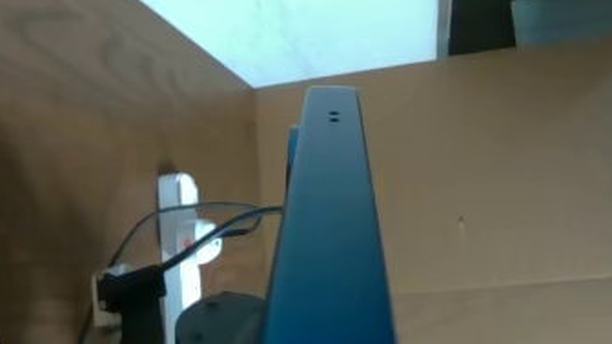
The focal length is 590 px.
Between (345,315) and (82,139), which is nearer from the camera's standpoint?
(345,315)

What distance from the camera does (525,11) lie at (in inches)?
40.37

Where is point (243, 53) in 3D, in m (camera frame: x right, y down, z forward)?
(-0.102, -0.193, 0.955)

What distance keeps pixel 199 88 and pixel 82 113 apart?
0.32 metres

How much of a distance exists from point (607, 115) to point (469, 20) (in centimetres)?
27.8

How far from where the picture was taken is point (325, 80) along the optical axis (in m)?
1.12

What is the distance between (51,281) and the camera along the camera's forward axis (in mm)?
496

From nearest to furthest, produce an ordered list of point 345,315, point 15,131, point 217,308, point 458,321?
point 345,315 → point 217,308 → point 15,131 → point 458,321

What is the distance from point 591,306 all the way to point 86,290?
772 mm

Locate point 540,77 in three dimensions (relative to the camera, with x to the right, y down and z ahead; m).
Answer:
(0.403, -0.164, 1.004)

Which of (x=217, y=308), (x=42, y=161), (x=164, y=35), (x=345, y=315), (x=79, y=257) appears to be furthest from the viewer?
(x=164, y=35)

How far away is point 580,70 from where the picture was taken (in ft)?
3.24

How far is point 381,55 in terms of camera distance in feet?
3.37

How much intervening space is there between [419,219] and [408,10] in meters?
0.38

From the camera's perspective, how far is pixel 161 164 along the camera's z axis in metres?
0.72

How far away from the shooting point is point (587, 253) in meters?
0.95

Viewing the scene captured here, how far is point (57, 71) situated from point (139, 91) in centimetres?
15.8

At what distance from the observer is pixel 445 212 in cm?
102.0

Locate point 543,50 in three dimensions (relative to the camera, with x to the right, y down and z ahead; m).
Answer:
(0.414, -0.213, 1.010)

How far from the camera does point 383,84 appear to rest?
3.544 ft

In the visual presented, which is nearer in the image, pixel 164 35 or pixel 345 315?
pixel 345 315

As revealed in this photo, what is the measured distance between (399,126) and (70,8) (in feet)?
2.11

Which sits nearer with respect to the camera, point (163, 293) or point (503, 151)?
point (163, 293)
